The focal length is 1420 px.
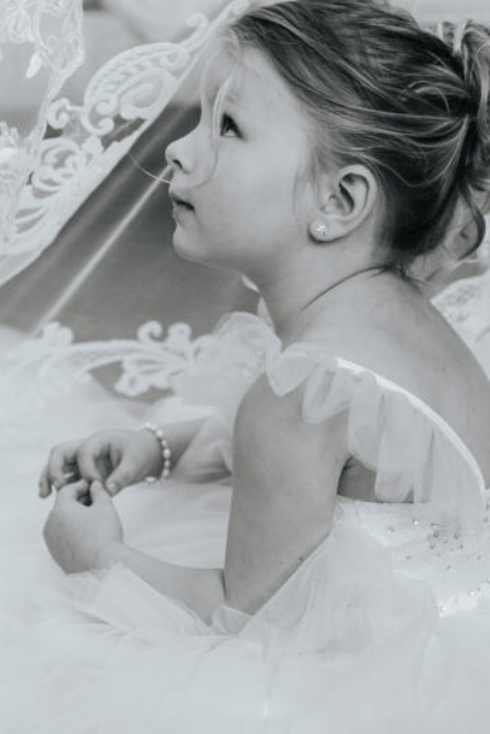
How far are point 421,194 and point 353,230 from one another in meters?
0.07

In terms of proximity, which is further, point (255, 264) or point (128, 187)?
point (128, 187)

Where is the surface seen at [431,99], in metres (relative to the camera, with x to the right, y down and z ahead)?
(0.17, -0.24, 1.27)

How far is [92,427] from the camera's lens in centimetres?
171

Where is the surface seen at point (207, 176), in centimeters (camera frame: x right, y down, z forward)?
(-3, -17, 127)

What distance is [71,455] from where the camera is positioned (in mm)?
1413

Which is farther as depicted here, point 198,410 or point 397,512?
point 198,410

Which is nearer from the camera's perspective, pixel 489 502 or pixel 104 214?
pixel 489 502

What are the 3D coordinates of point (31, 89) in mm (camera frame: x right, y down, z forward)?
(-194, -252, 1283)

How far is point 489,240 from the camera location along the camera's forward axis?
5.42ft

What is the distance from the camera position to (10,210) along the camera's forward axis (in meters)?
1.31

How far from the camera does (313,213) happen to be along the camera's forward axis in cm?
126

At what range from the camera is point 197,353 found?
1734 millimetres

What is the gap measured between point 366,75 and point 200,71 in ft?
1.05

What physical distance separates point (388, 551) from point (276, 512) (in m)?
0.11

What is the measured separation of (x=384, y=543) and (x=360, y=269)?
0.25 metres

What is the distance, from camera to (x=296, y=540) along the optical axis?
1173mm

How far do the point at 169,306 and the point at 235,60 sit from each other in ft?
1.68

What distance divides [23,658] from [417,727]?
34 centimetres

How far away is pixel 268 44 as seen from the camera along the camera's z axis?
128cm

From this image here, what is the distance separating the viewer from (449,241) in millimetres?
1351
